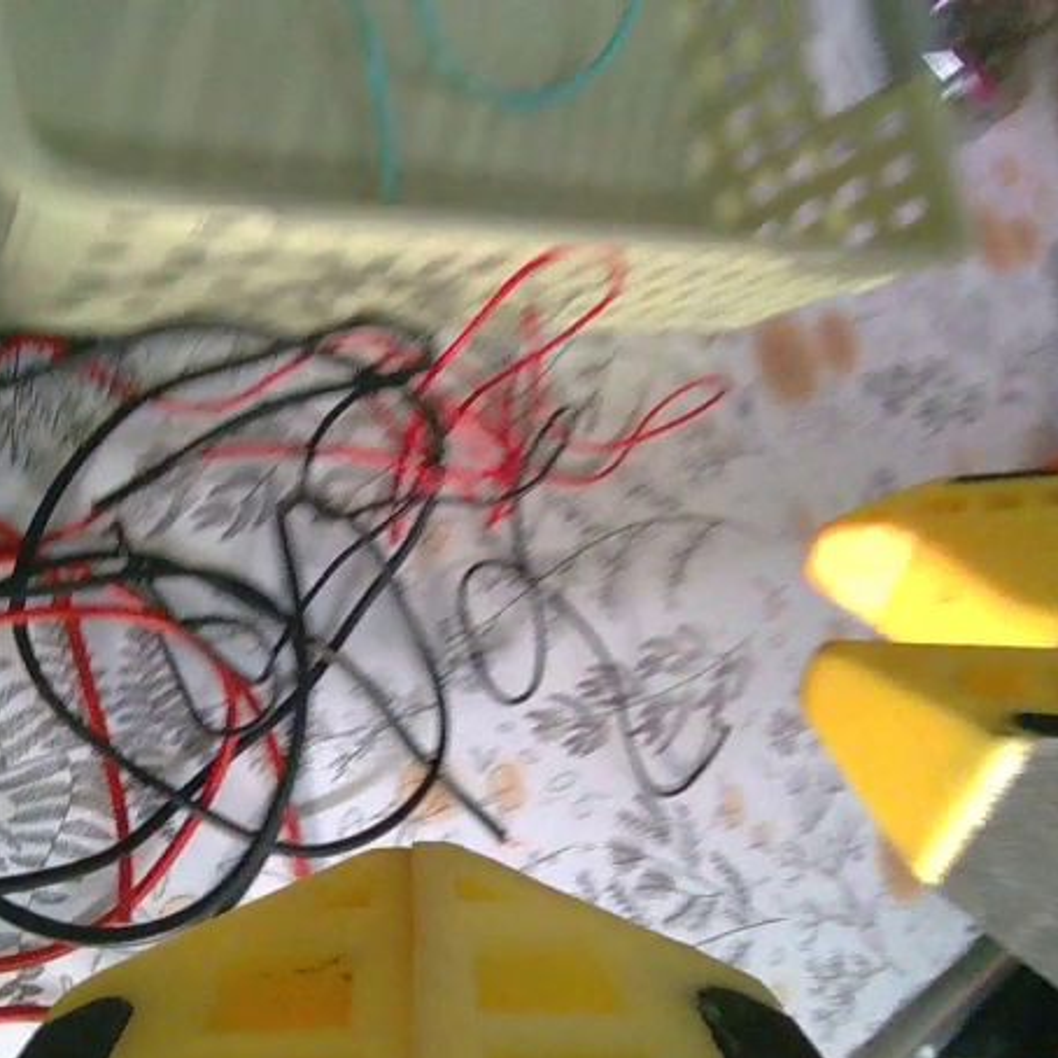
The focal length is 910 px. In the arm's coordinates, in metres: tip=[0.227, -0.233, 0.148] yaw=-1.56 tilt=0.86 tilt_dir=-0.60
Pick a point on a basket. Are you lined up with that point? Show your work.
Basket: pixel (168, 157)
Spot straight below the gripper: (92, 826)
Gap right in the picture ≈ 0.006 m
Gap up in the picture ≈ 0.163 m
Picture right, in the arm's axes = (cos(yaw), sin(yaw)) = (cos(-1.56), sin(-1.56)) = (0.011, -1.000)
Picture up, in the arm's axes = (-sin(yaw), cos(yaw)) = (1.000, 0.011)
Move = gap right × picture right + gap up × picture up = 0.006 × (0.011, -1.000) + 0.163 × (1.000, 0.011) = (0.163, -0.004) m
New position = tip + move = (0.227, -0.233) + (0.163, -0.004) = (0.390, -0.237) m
Distance to move = √(0.163² + (-0.004)²) = 0.163 m
Lined up (within 0.02 m)? 0.163 ≥ 0.02, so no
